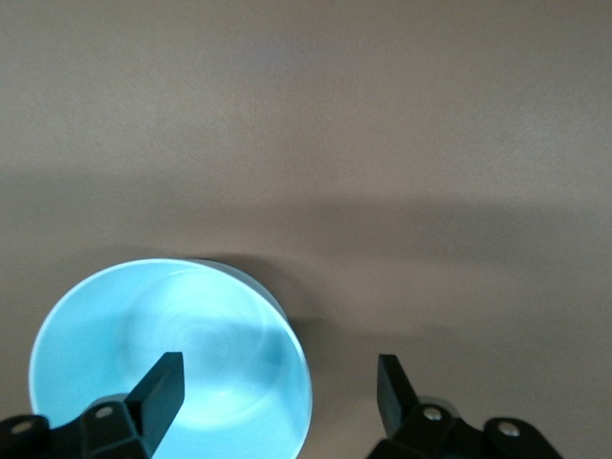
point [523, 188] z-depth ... 0.179 m.
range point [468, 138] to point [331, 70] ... 0.072 m.
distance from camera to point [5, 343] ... 0.197 m.
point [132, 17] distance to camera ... 0.170 m.
